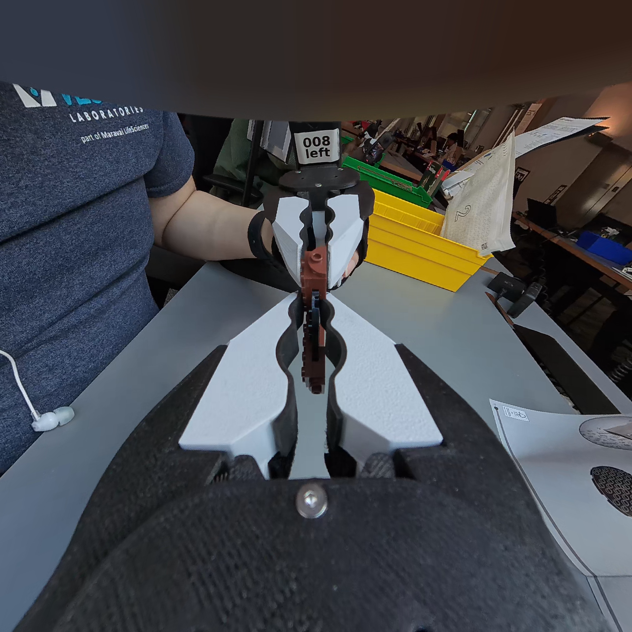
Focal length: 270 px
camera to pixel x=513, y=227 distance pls 2444 millimetres
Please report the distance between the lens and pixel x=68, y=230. 193 millimetres
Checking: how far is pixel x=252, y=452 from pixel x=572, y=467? 328 millimetres
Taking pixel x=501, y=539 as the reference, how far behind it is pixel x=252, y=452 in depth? 22 millimetres
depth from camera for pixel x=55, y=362 192 millimetres
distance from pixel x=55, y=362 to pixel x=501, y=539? 265 millimetres
